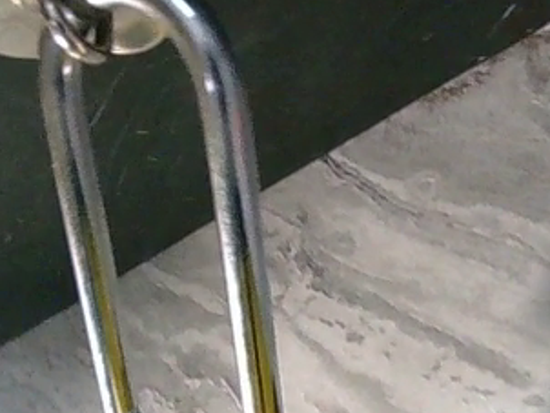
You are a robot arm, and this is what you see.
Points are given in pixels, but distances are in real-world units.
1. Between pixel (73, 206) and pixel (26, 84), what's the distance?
Looks like 0.7 in.
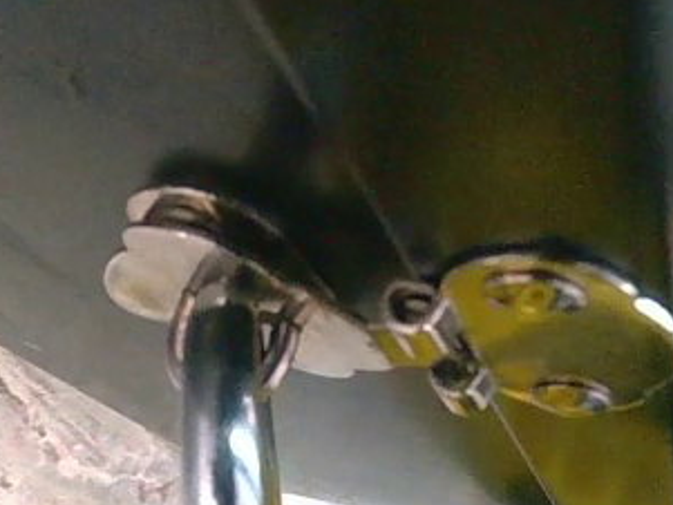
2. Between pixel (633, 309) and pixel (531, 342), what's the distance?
Looks like 0.4 in.
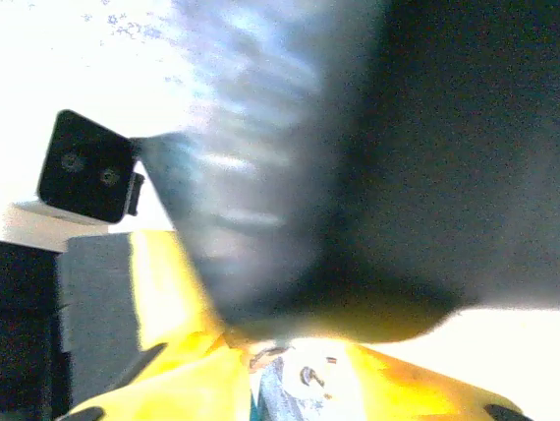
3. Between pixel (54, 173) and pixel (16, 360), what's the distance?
Looks like 2.8 in.
